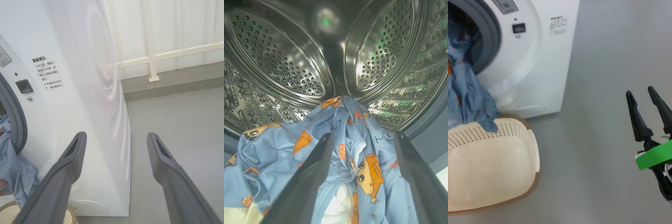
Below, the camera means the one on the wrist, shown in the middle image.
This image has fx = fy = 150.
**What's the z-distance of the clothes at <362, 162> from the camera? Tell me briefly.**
The clothes at <362, 162> lies at roughly 6.3 inches from the camera.

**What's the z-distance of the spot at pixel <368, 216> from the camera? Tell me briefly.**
The spot at pixel <368, 216> lies at roughly 5.1 inches from the camera.

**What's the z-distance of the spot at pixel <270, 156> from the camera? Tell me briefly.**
The spot at pixel <270, 156> lies at roughly 6.9 inches from the camera.

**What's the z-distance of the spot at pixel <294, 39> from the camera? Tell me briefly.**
The spot at pixel <294, 39> lies at roughly 14.7 inches from the camera.

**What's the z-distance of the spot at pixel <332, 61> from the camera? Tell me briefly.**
The spot at pixel <332, 61> lies at roughly 15.7 inches from the camera.

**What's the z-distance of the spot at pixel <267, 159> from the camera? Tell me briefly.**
The spot at pixel <267, 159> lies at roughly 6.8 inches from the camera.

